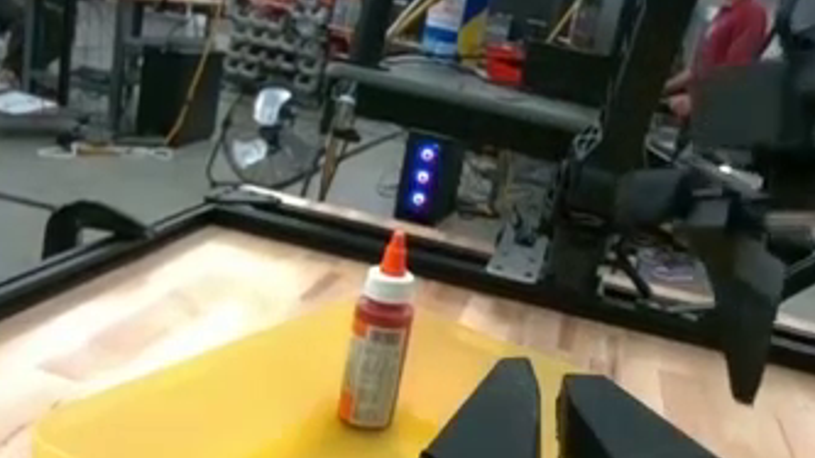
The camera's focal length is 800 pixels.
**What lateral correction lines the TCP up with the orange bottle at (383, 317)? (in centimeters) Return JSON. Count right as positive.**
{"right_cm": -7.3}

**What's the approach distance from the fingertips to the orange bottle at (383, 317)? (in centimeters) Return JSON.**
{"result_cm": 34.2}

